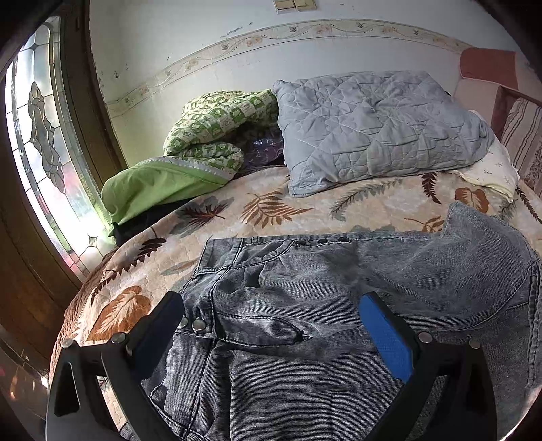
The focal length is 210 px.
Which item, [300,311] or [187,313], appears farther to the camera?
[187,313]

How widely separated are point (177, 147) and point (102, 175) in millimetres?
619

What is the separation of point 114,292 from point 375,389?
451mm

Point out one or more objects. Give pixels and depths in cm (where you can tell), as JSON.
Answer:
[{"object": "grey quilted pillow", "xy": [376, 122], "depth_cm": 39.5}, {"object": "green quilt", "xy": [210, 136], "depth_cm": 53.2}, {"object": "leaf-patterned bedspread", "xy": [271, 210], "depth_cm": 44.2}, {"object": "stained-glass window", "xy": [41, 142]}]

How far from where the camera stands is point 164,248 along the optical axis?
425 mm

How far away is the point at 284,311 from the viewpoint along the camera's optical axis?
18.3cm

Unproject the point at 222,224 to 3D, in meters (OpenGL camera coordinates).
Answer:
(-0.105, 0.020, -0.449)

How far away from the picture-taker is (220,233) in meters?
0.417

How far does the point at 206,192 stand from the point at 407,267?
0.494 metres

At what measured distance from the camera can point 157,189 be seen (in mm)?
477

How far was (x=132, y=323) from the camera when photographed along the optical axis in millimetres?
255

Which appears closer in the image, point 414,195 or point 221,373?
point 221,373

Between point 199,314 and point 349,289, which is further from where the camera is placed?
point 199,314

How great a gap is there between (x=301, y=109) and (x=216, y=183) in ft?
1.006

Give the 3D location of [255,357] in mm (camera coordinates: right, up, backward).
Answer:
(-13, -114, -168)

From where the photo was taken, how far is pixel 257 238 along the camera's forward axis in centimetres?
34.6

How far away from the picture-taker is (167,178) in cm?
47.4

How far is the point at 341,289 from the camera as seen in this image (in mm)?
179
